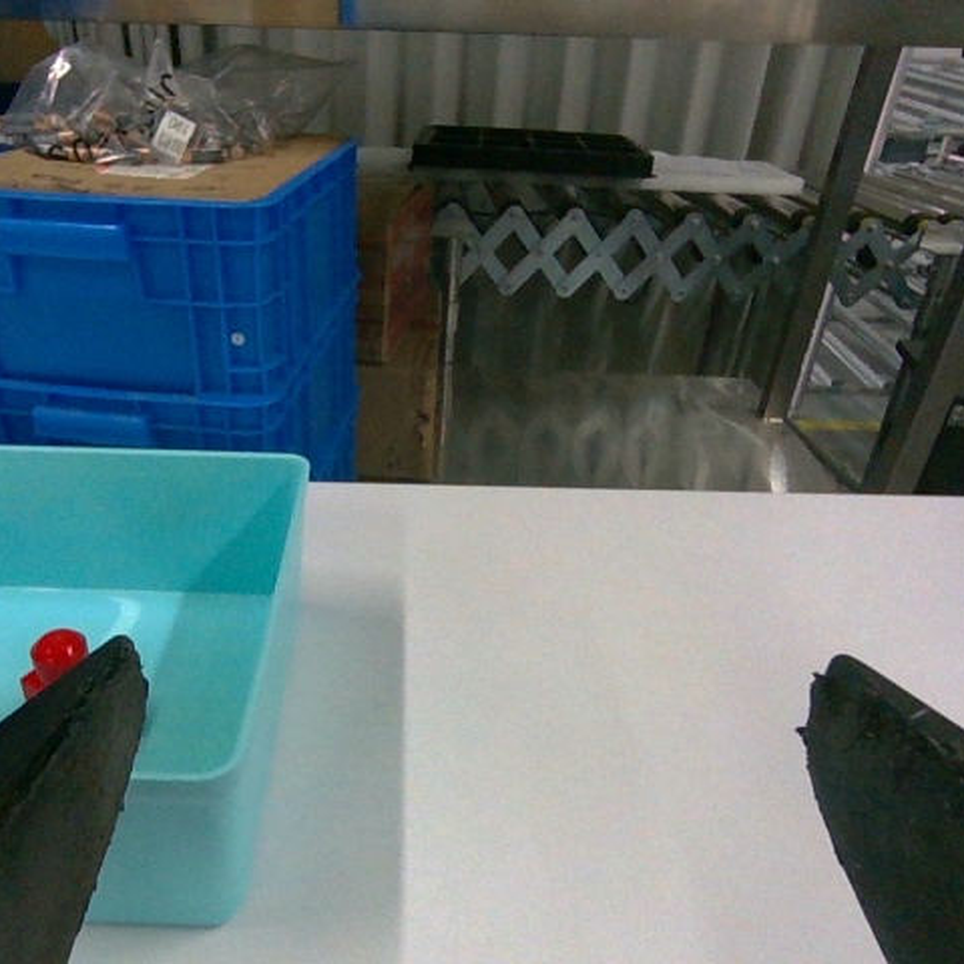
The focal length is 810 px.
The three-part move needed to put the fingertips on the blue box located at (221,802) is 7.2 cm to the left, 16.9 cm down and 12.0 cm forward.
